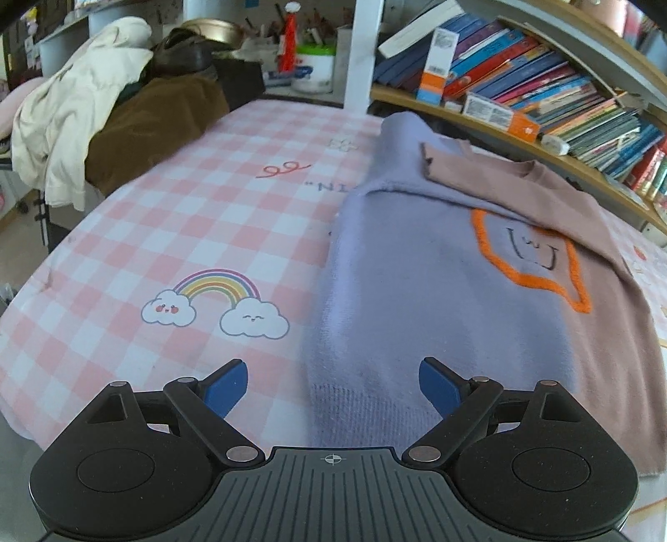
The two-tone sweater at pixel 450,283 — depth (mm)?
225 mm
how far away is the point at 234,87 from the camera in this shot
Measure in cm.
44 cm
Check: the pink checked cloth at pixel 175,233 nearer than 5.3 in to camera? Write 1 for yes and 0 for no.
0
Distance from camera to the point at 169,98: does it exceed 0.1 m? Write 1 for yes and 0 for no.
1
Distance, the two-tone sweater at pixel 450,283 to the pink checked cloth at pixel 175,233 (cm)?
23 cm
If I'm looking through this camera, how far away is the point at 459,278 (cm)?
23 cm
